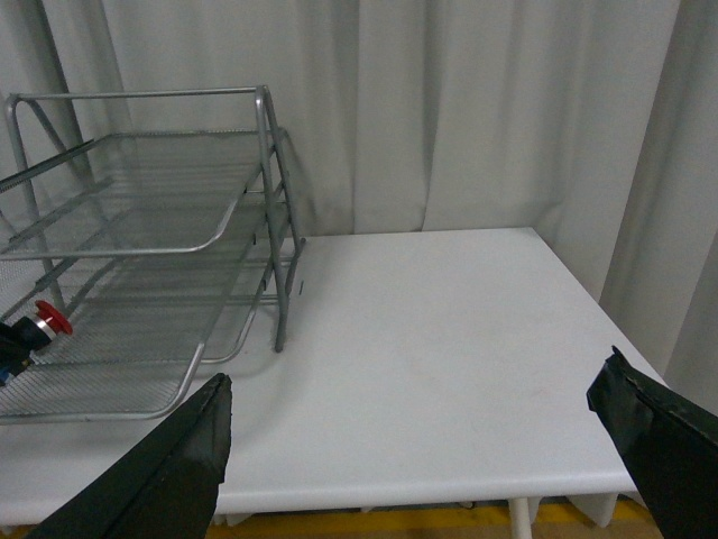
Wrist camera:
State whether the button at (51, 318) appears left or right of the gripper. left
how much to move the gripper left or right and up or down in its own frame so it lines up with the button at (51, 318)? left 27.3cm, down 15.2cm
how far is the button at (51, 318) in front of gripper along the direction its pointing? roughly 23.2cm
